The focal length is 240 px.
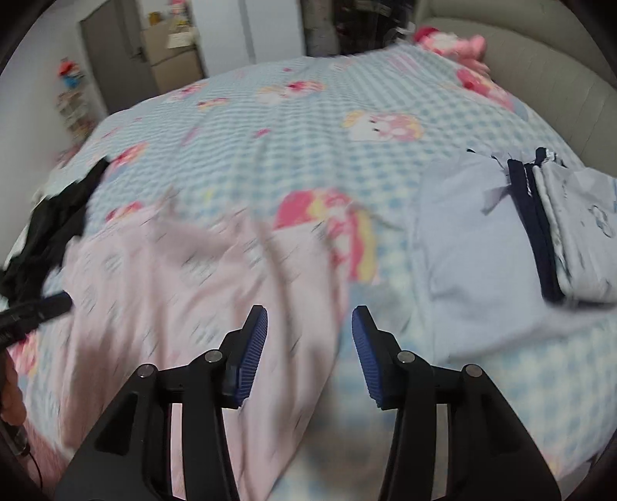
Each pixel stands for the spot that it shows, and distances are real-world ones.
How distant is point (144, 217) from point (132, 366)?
22.5 centimetres

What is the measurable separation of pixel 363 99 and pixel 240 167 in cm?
32.4

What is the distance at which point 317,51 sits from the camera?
4.388ft

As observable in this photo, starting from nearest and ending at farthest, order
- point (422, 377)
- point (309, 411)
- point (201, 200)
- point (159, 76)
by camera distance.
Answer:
1. point (422, 377)
2. point (309, 411)
3. point (201, 200)
4. point (159, 76)

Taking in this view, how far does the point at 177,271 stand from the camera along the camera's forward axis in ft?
0.755

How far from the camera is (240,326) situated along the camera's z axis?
0.184 meters

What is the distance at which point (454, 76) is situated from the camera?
1.214 ft

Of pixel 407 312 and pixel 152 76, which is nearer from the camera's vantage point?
pixel 407 312

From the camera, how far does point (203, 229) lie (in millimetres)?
260

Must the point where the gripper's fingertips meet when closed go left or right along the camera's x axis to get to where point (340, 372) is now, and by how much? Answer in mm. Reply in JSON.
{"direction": "right", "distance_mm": 22}

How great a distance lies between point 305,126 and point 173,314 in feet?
1.186

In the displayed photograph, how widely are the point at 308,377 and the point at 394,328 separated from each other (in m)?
0.072

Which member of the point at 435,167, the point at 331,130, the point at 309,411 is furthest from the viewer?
the point at 331,130

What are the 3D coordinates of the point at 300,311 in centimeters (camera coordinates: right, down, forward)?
(-0.5, 4.9, 18.7)

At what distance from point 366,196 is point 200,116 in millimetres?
561

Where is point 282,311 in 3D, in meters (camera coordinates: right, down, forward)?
(-0.020, 0.049, 0.189)

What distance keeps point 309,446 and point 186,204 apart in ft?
1.031

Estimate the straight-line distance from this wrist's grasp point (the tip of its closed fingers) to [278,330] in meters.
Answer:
0.060

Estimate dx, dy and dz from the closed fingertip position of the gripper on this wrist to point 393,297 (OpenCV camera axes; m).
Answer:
(0.068, 0.001, 0.049)

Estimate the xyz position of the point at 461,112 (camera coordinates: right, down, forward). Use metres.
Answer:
(0.281, -0.252, 0.308)

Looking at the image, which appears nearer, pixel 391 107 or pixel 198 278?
pixel 198 278

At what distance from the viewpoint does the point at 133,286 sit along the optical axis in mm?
224

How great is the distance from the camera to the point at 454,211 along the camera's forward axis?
19.1 cm

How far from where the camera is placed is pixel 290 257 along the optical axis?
0.221 m

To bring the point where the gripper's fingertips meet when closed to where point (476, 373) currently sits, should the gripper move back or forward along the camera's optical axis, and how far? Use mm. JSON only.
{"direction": "back", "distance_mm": 71}

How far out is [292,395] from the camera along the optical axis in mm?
142

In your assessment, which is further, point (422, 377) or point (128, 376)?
point (128, 376)
